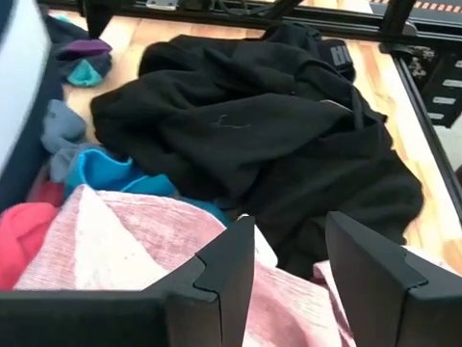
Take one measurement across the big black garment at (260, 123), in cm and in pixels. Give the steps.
Real size ≈ 33.5 cm
Edges: (148, 47), (406, 224)
Size in pixels = sqrt((406 - 148)^2 + (224 - 47)^2) = 313 px
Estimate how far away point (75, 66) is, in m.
0.439
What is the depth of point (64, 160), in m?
0.289
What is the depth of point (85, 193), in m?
0.224
